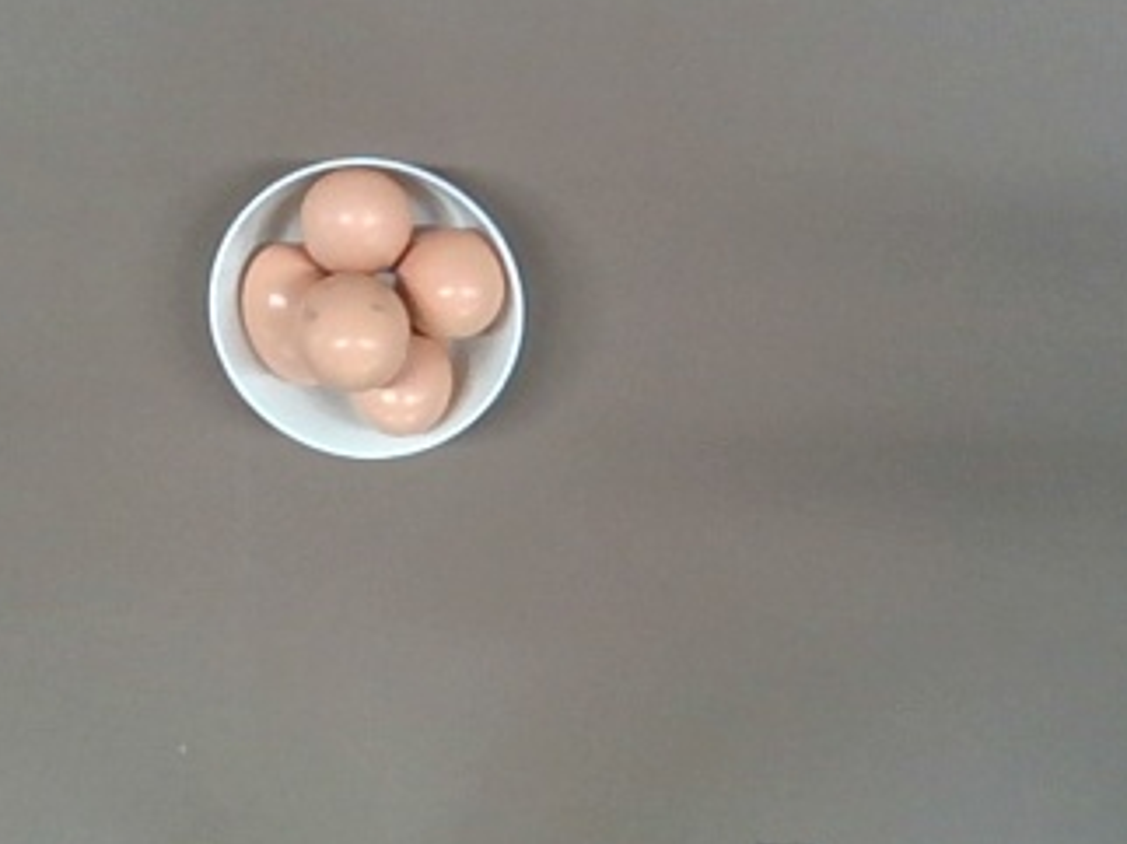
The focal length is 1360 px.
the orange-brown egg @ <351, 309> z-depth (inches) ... 19.1
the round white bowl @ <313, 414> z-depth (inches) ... 21.4
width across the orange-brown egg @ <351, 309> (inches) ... 1.5
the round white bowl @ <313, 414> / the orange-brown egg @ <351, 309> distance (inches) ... 2.9
